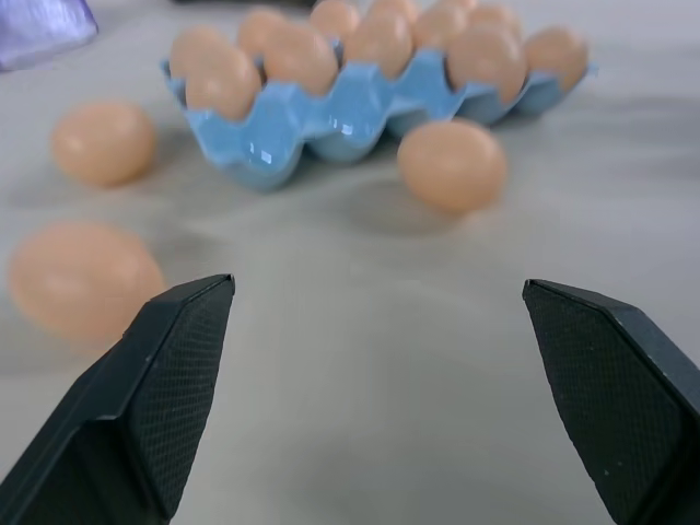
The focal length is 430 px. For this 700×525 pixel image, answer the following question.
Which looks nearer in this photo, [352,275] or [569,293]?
[569,293]

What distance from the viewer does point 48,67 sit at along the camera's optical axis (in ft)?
1.270

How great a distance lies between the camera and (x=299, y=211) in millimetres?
210

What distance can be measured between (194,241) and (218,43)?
4.52 inches

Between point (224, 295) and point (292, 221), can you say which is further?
point (292, 221)

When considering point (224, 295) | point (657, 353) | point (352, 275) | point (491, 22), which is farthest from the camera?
point (491, 22)

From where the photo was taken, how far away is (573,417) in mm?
81

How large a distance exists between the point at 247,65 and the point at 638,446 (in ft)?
0.739

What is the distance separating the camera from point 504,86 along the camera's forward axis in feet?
0.778

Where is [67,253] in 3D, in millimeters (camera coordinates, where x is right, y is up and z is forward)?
(-90, 4, 137)

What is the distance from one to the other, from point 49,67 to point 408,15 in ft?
1.084

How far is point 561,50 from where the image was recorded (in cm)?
24.0

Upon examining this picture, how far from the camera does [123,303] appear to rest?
14.1 cm

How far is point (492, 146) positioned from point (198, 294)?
14.9 centimetres

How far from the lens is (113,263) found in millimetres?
140

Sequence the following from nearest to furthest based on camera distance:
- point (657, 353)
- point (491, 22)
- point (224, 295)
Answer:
point (657, 353) < point (224, 295) < point (491, 22)

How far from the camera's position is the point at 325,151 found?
218 millimetres

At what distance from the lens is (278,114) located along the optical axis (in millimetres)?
211

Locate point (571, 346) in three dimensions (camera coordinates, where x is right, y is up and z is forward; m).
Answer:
(0.043, -0.016, 0.083)

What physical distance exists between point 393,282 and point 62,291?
11.3 centimetres

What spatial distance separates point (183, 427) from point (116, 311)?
0.086 metres

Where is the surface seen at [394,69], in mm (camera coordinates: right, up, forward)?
(25, 108, 237)
